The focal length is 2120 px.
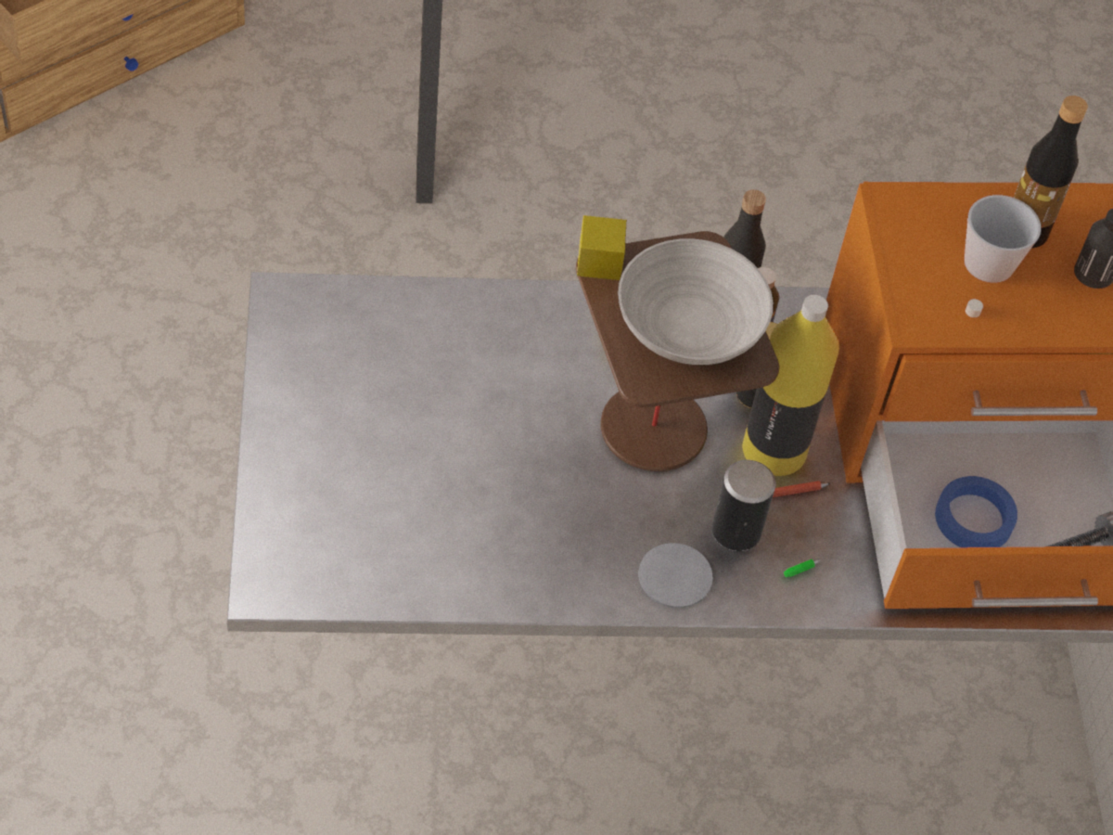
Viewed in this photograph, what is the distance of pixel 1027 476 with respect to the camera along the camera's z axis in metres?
2.862

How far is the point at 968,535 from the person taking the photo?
9.081 feet

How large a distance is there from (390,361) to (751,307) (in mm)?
535

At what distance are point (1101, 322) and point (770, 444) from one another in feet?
1.480

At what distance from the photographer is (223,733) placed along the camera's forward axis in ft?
11.604

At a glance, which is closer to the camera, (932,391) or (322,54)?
(932,391)

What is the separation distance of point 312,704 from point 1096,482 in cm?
140.5

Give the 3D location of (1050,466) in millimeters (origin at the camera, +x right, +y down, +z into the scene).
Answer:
(669, 66, 2875)

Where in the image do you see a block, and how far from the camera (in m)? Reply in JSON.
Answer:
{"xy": [602, 248], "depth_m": 2.662}

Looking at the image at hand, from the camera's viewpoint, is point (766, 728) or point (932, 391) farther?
point (766, 728)

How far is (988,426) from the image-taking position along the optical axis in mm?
2886

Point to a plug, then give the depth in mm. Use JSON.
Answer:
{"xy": [800, 567], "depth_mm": 2751}

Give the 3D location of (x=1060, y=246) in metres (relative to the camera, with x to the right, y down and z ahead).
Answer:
(0.649, -0.220, 2.734)

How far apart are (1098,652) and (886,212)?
3.934ft

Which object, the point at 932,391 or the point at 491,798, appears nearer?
the point at 932,391

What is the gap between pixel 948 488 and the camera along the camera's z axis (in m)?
2.810

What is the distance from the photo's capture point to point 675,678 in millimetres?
3667

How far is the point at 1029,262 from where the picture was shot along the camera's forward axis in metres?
2.714

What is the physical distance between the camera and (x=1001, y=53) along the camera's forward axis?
4655 mm
